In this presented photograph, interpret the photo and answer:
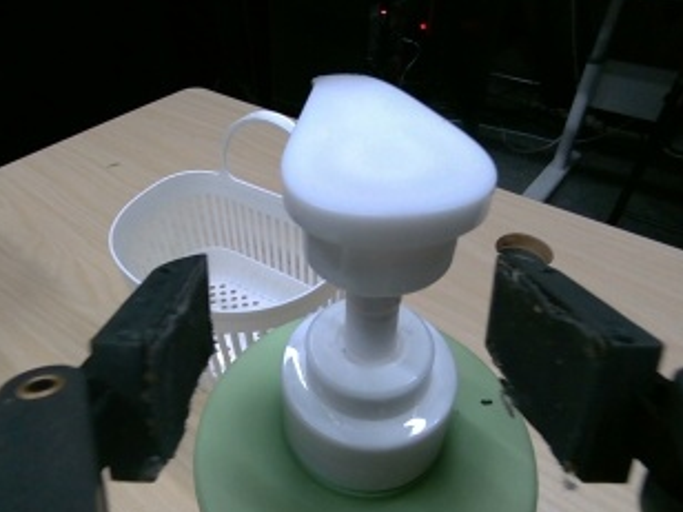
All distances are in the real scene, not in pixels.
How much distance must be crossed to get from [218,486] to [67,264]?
389mm

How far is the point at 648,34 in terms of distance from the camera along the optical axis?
5.397 feet

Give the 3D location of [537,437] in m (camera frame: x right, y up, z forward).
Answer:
(0.121, -0.112, 0.305)

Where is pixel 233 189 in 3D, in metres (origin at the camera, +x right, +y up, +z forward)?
(-0.079, 0.049, 0.349)

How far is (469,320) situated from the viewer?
15.09 inches

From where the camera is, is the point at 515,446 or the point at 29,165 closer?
the point at 515,446

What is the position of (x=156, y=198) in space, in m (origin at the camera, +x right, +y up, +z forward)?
(-0.133, 0.042, 0.339)

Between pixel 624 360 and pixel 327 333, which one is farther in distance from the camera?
pixel 327 333

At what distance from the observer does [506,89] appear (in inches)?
86.35

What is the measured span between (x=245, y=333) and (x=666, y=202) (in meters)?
1.750

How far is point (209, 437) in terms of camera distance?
0.112 m

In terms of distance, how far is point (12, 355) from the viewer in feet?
1.128

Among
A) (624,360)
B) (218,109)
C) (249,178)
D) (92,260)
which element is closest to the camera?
(624,360)

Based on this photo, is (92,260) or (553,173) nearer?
(92,260)

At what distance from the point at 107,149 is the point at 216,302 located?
332mm

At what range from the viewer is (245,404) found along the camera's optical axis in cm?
11.9

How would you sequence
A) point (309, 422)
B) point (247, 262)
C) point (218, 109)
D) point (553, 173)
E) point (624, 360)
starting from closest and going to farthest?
point (624, 360), point (309, 422), point (247, 262), point (218, 109), point (553, 173)

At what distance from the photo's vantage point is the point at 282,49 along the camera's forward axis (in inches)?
67.99

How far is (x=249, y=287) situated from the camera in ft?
1.256

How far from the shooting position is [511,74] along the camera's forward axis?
85.30 inches

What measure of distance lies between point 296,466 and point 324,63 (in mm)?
1765

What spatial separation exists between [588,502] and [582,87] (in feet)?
4.990
